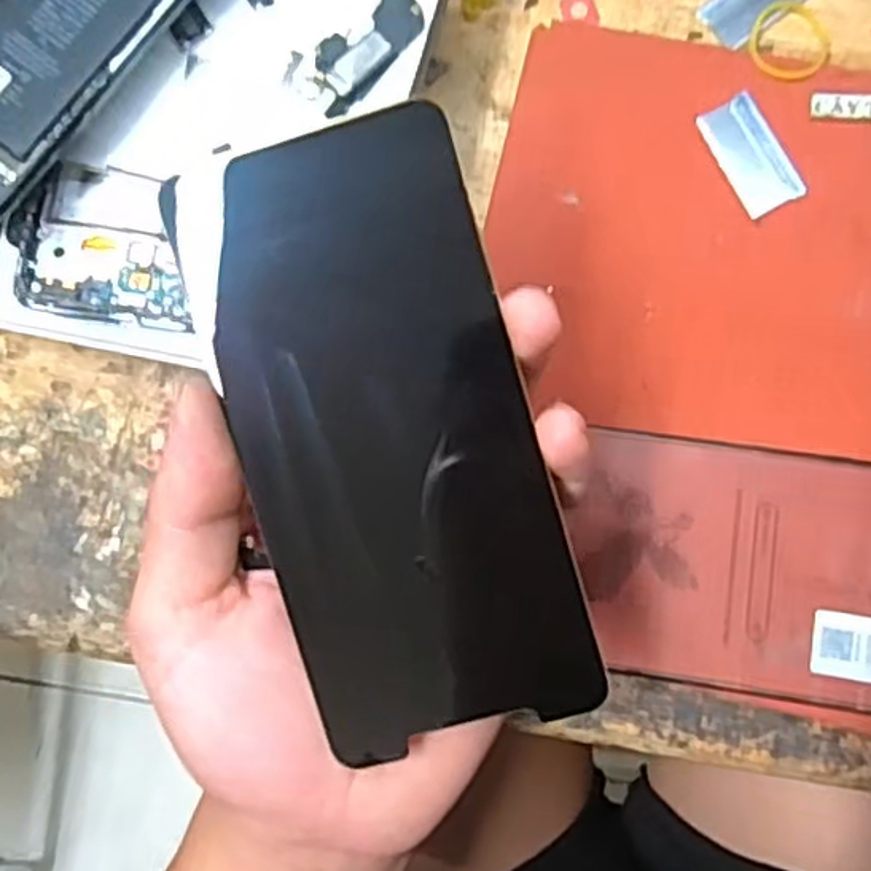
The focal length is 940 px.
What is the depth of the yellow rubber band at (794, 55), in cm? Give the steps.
Endpoints: (746, 45), (831, 45)
Real size ~ 2.8 cm
Size in pixels = 831 - 746 = 85 px
Distance from the camera = focal length * real size / size in pixels = 940 * 2.8 / 85 = 31.0 cm
